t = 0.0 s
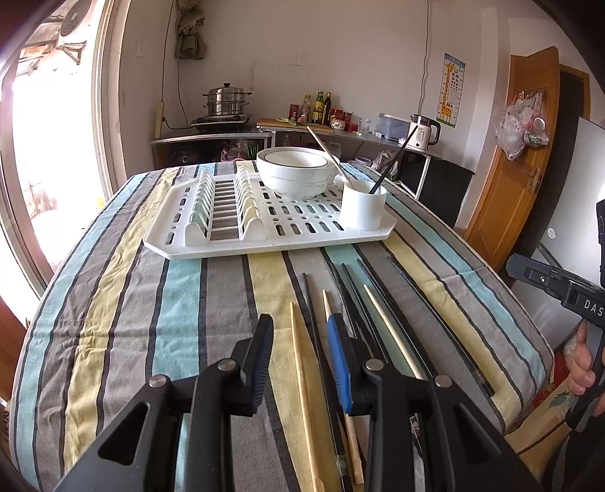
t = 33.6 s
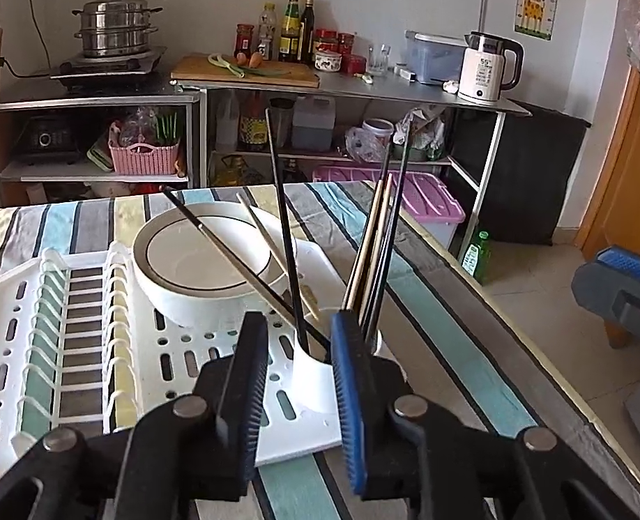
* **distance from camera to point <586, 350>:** 1.271 metres
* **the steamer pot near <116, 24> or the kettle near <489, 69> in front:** the steamer pot
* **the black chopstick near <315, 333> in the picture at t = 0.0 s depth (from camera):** 0.186 metres
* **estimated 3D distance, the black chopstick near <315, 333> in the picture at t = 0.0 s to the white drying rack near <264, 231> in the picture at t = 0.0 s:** 0.136 metres
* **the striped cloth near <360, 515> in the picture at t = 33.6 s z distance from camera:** 0.245 metres
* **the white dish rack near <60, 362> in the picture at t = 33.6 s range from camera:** 0.295 metres
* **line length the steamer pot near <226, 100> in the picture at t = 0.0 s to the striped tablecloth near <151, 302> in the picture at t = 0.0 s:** 1.180 metres
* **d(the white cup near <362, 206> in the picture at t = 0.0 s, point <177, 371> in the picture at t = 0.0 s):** 0.274 metres
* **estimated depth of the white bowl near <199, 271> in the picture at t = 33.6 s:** 0.353 metres
